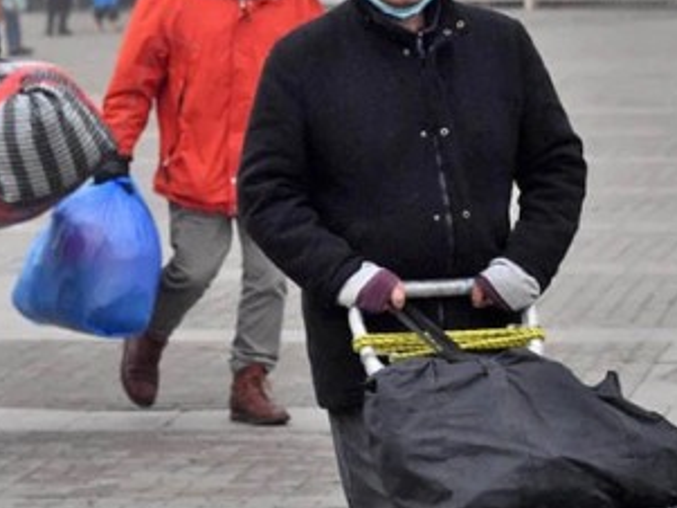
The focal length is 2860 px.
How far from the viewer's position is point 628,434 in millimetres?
4748

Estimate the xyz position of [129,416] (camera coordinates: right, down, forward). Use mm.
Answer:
(-722, 563, 9878)

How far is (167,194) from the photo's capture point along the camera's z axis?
31.4 feet

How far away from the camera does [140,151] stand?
19.0m

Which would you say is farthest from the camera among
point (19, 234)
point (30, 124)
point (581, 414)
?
point (19, 234)

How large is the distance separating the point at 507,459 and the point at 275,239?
2.84ft

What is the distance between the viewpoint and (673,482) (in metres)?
4.75

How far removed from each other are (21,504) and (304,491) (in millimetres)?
835

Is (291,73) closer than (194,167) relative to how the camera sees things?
Yes

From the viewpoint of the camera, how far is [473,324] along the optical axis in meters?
5.39

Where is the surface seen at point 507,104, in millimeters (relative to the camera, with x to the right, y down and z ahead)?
(322, -285, 5464)

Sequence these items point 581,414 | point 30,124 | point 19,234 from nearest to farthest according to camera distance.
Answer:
1. point 581,414
2. point 30,124
3. point 19,234

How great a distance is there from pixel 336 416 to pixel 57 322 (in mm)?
3968

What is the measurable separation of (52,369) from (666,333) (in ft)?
7.83

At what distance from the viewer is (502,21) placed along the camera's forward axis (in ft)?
18.1

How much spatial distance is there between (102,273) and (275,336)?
0.64 m

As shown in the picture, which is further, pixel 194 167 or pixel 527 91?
pixel 194 167

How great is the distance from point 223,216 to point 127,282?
43cm

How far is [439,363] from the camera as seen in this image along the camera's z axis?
16.3 feet

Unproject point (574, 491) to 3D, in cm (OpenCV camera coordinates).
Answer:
(38, 38, 465)

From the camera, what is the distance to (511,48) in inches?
216

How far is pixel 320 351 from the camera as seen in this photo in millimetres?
5541

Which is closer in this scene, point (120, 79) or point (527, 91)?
point (527, 91)
